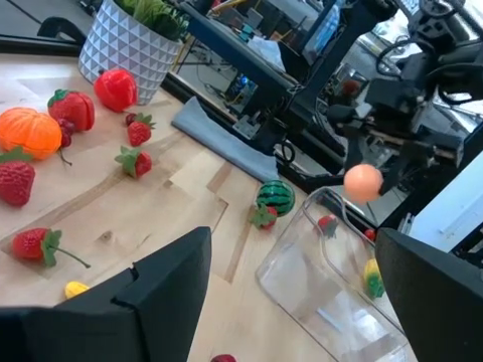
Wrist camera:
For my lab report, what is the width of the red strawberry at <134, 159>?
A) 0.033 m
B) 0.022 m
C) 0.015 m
A) 0.033 m

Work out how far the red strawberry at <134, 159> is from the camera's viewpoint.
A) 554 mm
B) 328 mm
B) 328 mm

